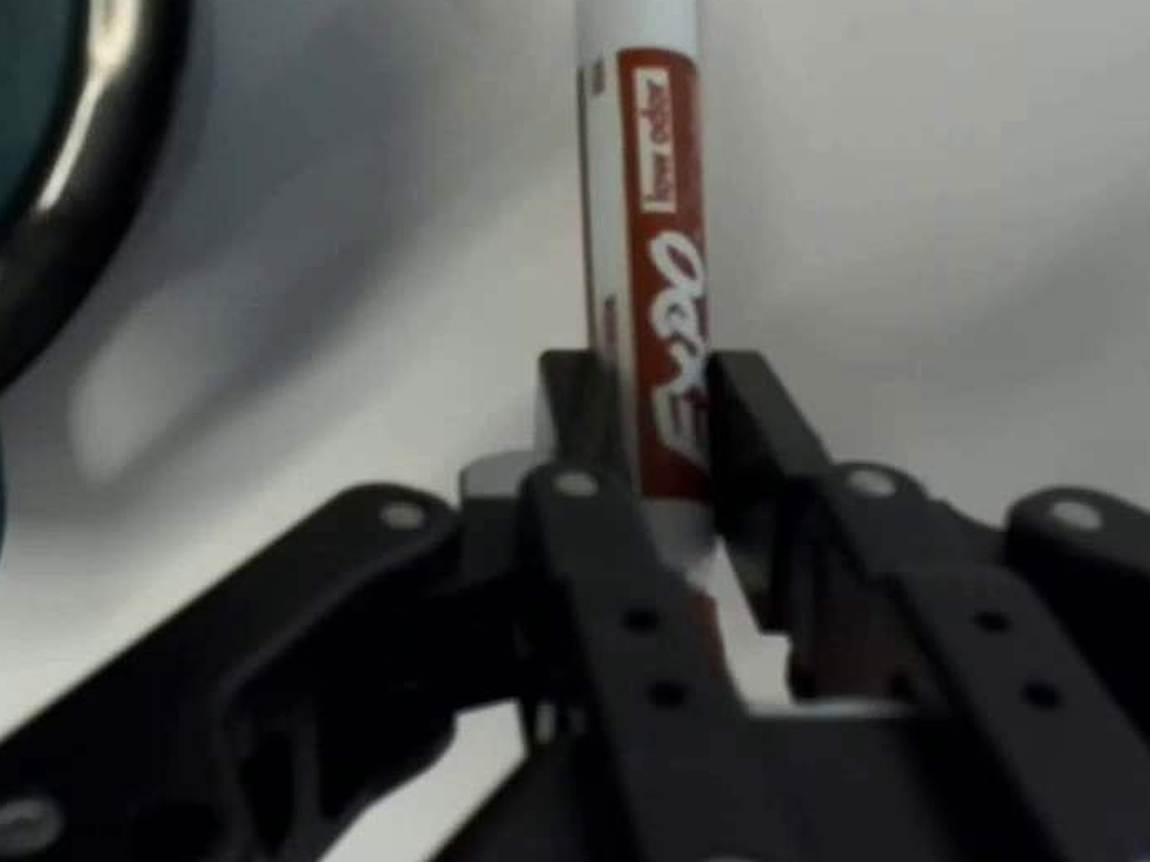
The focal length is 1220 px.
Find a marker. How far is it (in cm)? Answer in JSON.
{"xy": [643, 176], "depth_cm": 17.2}
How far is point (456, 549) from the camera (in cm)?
11.8
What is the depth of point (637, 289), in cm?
16.8
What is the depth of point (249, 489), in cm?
19.4
